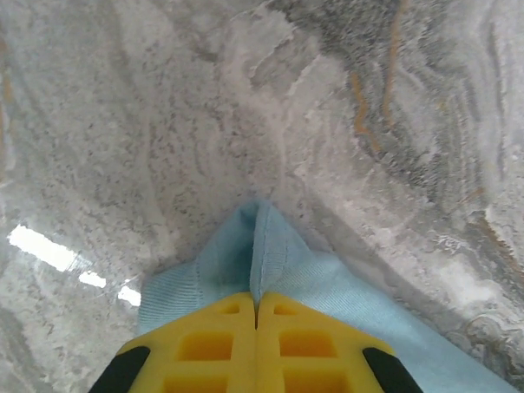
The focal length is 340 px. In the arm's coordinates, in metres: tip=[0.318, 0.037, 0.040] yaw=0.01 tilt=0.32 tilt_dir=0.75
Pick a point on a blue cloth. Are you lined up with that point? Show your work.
Blue cloth: pixel (257, 254)
Where the gripper would land: (244, 286)
Offset right in the picture ≈ 0.003 m
Offset up in the picture ≈ 0.014 m
Picture right, in the arm's axes = (cos(yaw), sin(yaw)) = (cos(0.01), sin(0.01)) = (1.000, 0.010)
Picture up, in the arm's axes = (-sin(yaw), cos(yaw)) = (-0.010, 1.000)
Move = offset right × picture right + offset up × picture up = 0.003 × (1.000, 0.010) + 0.014 × (-0.010, 1.000) = (0.003, 0.014) m
Goal = tip + move = (0.318, 0.037) + (0.003, 0.014) = (0.321, 0.051) m
Distance to move = √(0.003² + 0.014²) = 0.014 m
Lined up (within 0.02 m)? 0.014 < 0.02, so yes
